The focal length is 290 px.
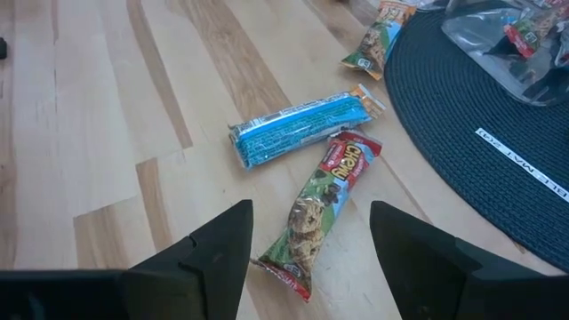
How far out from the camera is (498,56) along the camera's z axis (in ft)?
1.019

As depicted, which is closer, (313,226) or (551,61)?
(313,226)

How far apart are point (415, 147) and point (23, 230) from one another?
0.284 metres

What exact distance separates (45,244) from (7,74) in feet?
0.579

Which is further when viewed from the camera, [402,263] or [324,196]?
[324,196]

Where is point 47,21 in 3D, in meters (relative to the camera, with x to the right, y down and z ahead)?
(-0.246, -0.144, 0.294)

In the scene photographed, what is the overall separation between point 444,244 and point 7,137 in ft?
0.953

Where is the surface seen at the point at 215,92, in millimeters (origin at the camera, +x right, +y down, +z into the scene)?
(-63, -62, 256)

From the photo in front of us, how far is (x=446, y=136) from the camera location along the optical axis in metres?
0.246

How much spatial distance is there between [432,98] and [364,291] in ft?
0.628

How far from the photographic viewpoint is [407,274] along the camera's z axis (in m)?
0.081

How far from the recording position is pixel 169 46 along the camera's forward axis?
0.286 meters

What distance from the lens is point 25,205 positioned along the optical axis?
0.616ft

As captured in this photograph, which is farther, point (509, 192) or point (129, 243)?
point (509, 192)

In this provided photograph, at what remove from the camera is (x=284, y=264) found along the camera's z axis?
0.540 feet

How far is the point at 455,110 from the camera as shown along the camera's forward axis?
10.39 inches

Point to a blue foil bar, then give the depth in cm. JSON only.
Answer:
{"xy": [298, 126], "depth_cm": 22.1}

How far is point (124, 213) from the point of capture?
0.190 metres

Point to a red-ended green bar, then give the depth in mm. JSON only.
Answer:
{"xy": [322, 200], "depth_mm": 188}
